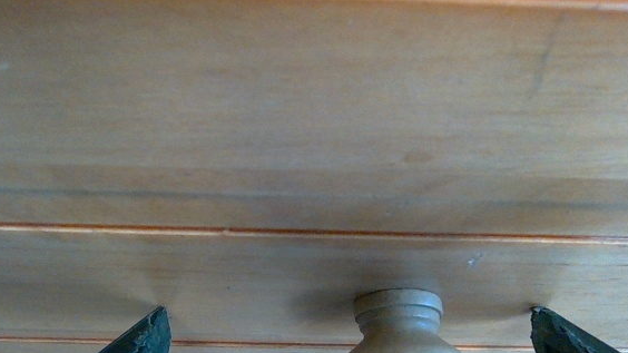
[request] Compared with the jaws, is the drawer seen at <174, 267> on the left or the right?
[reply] left
